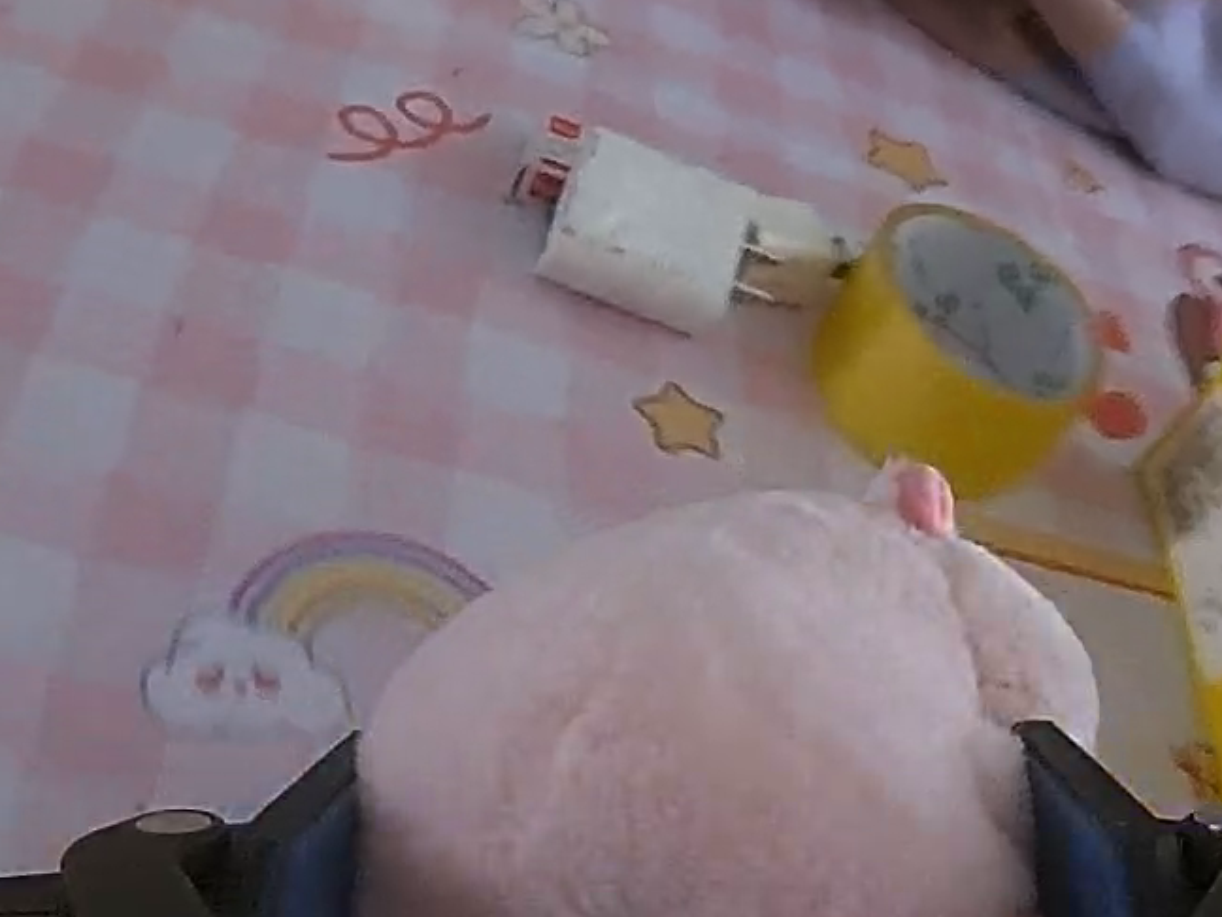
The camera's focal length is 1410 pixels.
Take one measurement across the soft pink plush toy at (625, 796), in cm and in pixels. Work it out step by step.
Physical span: about 6.1 cm
Opposite edges: (358, 791), (1029, 806)
Span in pixels = sqrt((1029 - 358)^2 + (806 - 791)^2) = 671 px
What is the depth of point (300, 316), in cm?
34.3
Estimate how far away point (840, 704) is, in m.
0.122
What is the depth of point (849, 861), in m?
0.113
